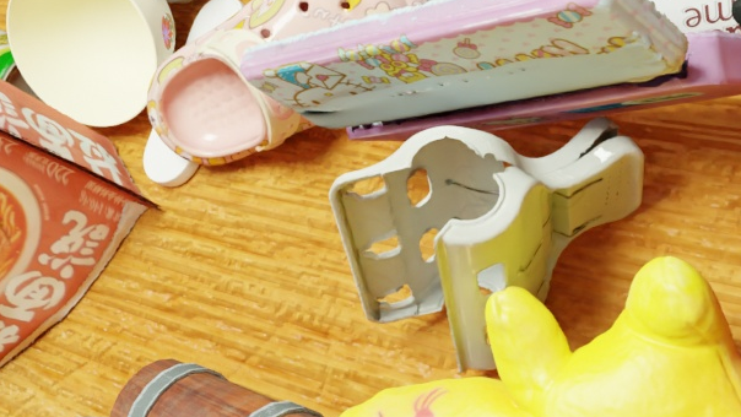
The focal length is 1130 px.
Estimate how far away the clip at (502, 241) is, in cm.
52.6
